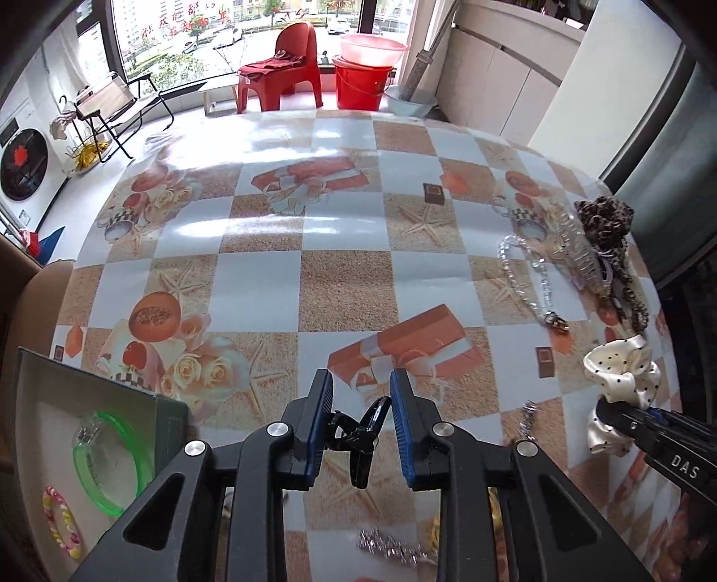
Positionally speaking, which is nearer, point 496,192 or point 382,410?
point 382,410

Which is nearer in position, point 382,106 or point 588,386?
point 588,386

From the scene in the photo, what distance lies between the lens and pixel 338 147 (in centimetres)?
24.7

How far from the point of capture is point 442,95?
1231mm

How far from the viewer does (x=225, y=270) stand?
0.606 ft

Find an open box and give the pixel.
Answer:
[41, 430]

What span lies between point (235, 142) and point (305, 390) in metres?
0.267

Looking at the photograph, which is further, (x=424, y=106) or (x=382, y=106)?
(x=382, y=106)

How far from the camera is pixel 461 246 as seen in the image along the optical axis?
217mm

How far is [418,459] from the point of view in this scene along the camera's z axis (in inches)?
2.70

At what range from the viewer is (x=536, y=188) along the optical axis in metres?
0.267

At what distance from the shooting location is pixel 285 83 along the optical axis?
3.343 ft

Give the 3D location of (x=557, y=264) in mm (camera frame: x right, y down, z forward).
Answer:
(198, -42, 227)

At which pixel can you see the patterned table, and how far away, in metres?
(345, 287), 0.190 metres

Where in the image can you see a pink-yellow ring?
[63,528]

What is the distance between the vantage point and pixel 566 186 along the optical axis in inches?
11.20

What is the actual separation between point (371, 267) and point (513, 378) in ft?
0.436

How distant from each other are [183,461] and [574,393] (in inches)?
10.15

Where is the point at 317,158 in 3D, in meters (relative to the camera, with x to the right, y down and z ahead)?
(-0.043, -0.143, 0.238)

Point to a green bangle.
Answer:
[112, 461]

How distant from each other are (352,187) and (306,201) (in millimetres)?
43
